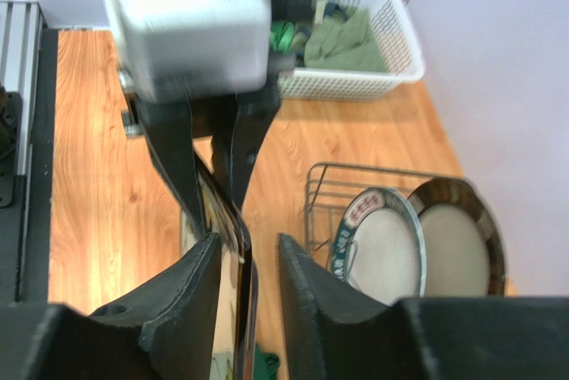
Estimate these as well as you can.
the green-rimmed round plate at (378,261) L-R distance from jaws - right 16 centimetres
